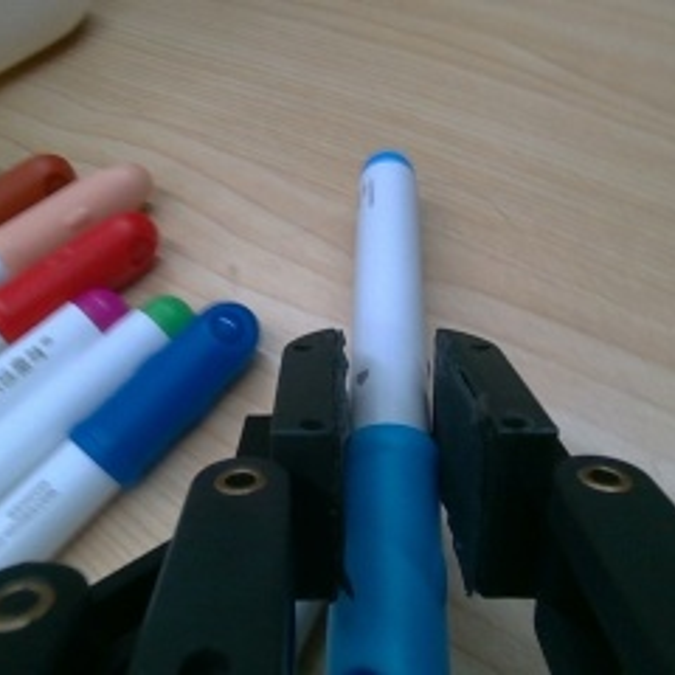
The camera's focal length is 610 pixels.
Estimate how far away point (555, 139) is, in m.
0.184
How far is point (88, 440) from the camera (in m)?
0.128
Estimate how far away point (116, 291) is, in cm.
16.9
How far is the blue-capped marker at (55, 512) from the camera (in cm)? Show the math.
True span ≈ 1.5 cm
Endpoints: (24, 479), (74, 532)
Apparent span = √((74 - 24)² + (532 - 479)²) = 73 px
Depth = focal length · true span / apparent span = 610 · 1.5 / 73 = 12.5 cm
